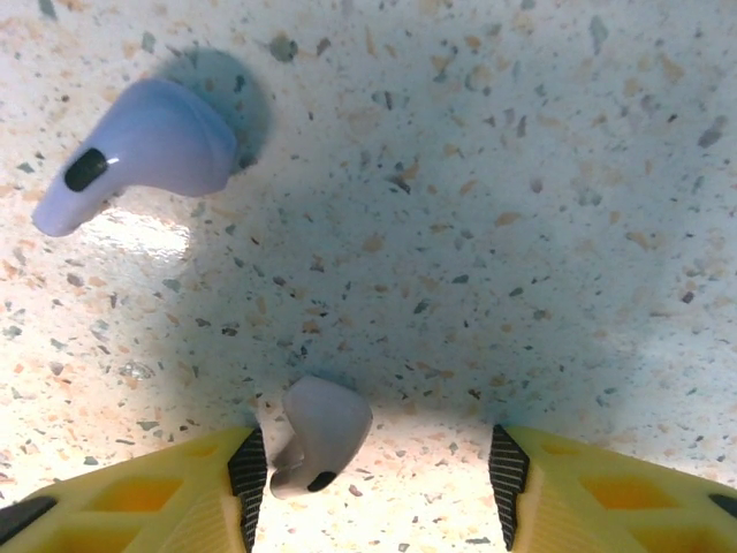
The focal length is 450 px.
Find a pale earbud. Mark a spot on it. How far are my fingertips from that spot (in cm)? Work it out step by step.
Where the fingertips would meet: at (376, 448), depth ≈ 9.3 cm
Pale earbud: at (328, 415), depth ≈ 7.9 cm
Ahead = object depth − fingertip depth = 7.9 − 9.3 = -1.4 cm
Right of the fingertips ≈ -0.9 cm
Down from the fingertips ≈ -1.1 cm
Straight-line distance = √(ahead² + right² + down²) = √((-1.4)² + (-0.9)² + (-1.1)²) = 2.0 cm
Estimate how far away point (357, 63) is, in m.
0.061
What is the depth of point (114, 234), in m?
0.072
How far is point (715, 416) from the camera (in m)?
0.089
